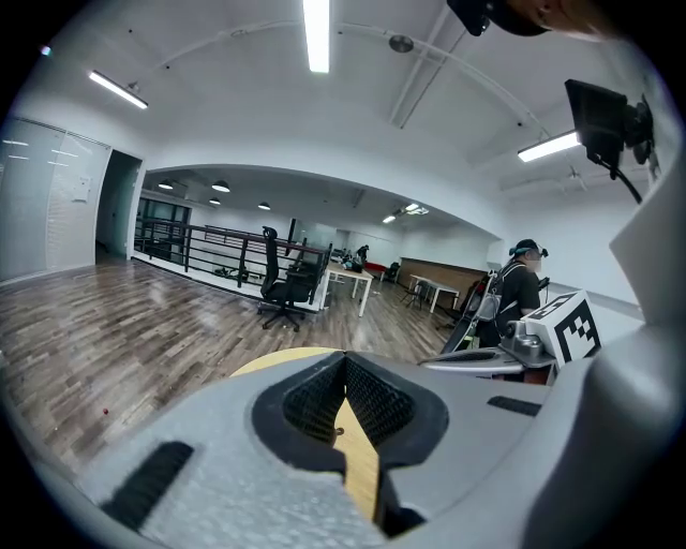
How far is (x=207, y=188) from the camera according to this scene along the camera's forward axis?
13.724ft

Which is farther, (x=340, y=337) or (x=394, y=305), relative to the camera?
(x=394, y=305)

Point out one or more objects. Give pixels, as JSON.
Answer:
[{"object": "person", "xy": [520, 284]}]

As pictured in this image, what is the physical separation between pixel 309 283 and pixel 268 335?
3.601 ft

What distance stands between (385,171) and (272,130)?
2.005 m

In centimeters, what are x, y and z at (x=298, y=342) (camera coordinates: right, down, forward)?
(-49.3, 78.4, 166.8)

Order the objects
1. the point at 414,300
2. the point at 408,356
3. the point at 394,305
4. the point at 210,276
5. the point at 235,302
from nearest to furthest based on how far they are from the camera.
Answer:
the point at 408,356 → the point at 235,302 → the point at 210,276 → the point at 394,305 → the point at 414,300

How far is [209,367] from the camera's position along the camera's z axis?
3.114 ft

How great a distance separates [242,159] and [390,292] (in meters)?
5.407

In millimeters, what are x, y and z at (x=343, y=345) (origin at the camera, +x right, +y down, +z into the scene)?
(4, 884, 1825)

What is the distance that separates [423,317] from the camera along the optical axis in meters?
3.418

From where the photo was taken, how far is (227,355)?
3.778 ft

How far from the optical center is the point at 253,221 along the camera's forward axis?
457.9 centimetres

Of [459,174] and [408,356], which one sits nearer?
[408,356]

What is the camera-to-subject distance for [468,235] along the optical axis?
3.707 m

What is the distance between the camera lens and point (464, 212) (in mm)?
2474

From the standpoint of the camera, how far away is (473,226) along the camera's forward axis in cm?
258.5

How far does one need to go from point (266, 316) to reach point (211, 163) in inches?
110.81
